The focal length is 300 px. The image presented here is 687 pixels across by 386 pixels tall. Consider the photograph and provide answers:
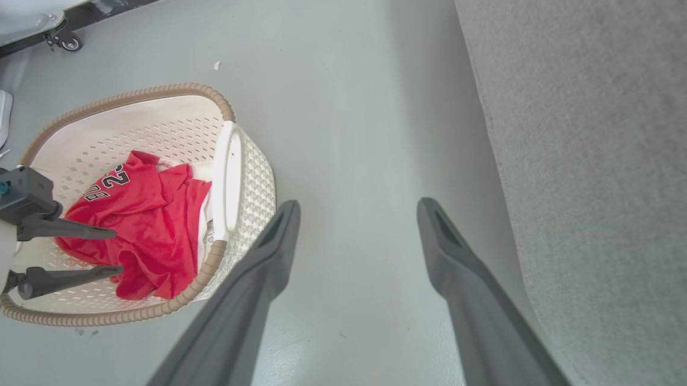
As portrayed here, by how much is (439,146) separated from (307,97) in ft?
0.693

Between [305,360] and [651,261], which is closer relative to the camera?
[651,261]

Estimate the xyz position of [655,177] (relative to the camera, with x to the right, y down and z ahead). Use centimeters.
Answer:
(11.3, -0.6, 10.3)

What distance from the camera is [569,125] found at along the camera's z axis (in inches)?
5.67

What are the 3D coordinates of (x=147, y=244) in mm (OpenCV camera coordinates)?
(-246, 65, 366)

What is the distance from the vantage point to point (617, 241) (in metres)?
0.122

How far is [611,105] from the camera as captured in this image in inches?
4.67

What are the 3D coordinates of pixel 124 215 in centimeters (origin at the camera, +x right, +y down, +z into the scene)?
(-29.1, 3.0, 38.7)

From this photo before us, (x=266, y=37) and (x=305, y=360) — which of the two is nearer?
(x=305, y=360)

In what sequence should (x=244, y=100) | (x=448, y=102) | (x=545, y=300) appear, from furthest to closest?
1. (x=244, y=100)
2. (x=448, y=102)
3. (x=545, y=300)

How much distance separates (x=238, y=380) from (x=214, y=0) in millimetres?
697

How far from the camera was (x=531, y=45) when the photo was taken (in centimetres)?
16.7

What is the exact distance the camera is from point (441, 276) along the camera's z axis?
0.085 metres

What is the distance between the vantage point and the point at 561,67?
0.144 m

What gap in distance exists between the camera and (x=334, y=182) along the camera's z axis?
404mm

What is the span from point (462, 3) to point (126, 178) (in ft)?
1.540

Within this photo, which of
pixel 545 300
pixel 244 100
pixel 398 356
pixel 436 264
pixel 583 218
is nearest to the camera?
pixel 436 264

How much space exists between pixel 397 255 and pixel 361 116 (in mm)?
200

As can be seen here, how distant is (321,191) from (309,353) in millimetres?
200

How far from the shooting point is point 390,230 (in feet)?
1.207

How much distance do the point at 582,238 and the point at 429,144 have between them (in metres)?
0.262

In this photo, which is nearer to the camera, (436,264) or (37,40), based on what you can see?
(436,264)

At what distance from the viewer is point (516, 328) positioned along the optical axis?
0.062 meters
